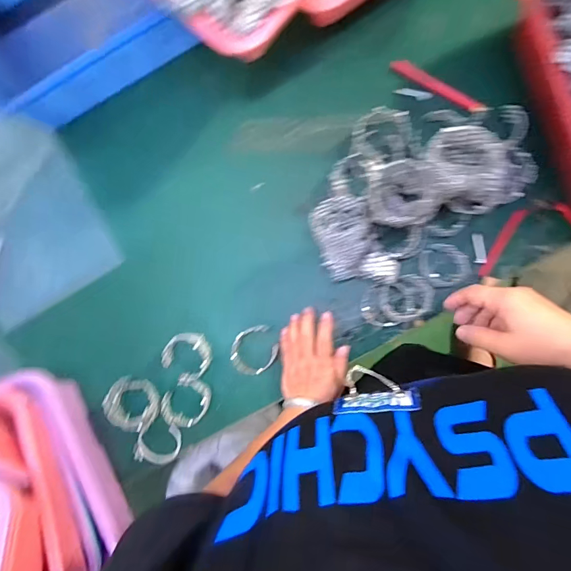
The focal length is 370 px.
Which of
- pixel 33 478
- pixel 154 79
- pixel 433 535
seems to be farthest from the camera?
pixel 154 79

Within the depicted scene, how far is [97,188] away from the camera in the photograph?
0.578 meters

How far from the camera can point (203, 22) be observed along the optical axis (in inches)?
15.61

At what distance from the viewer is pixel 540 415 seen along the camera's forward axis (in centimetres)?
17.7

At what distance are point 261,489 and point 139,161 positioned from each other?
0.509 meters

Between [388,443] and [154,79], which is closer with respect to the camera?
[388,443]

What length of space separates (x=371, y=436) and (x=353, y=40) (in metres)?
0.569

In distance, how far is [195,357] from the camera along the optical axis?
55.3 cm

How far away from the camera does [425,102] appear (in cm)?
51.2

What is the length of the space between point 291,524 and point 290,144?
489 mm

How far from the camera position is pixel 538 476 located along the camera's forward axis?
15.3 centimetres

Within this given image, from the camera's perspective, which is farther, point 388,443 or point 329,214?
point 329,214

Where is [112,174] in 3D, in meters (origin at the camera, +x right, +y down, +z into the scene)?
(-0.248, -0.156, 0.576)

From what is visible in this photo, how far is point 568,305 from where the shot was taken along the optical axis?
111.4cm

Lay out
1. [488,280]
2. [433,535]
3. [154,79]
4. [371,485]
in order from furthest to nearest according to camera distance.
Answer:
[154,79] → [488,280] → [371,485] → [433,535]

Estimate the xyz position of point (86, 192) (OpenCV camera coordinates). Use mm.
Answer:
(-287, -131, 579)

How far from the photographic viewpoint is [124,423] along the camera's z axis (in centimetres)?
53.3

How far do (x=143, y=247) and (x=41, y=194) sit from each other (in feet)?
0.522

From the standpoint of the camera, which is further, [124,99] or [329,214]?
[124,99]

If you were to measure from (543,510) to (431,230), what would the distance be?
38.9 cm

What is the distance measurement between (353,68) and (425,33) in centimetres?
11.0

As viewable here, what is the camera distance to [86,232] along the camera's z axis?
0.594 metres

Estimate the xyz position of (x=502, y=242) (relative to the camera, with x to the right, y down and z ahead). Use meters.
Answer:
(0.296, -0.056, 0.491)
